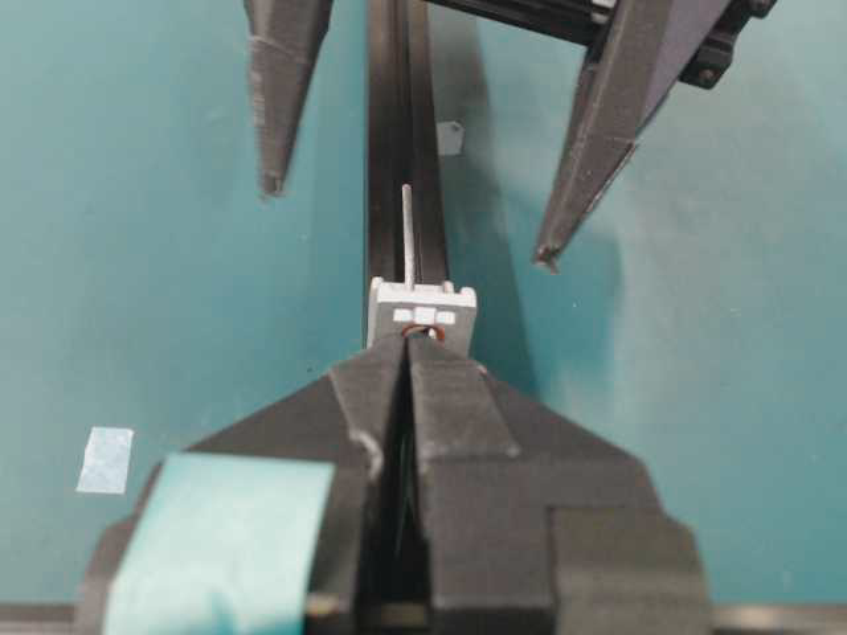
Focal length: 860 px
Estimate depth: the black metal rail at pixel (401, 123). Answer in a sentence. As far as I can tell, the black metal rail at pixel (401, 123) is 24.3 cm from the camera.
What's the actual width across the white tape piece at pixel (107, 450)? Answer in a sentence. Side to side, the width of the white tape piece at pixel (107, 450) is about 1.1 cm.
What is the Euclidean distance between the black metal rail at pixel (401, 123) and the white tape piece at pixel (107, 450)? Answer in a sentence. The Euclidean distance from the black metal rail at pixel (401, 123) to the white tape piece at pixel (107, 450) measures 11.8 cm.
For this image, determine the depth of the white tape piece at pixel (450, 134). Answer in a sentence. The depth of the white tape piece at pixel (450, 134) is 30.3 cm.
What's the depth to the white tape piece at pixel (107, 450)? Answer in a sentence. In camera coordinates, the white tape piece at pixel (107, 450) has a depth of 20.7 cm.
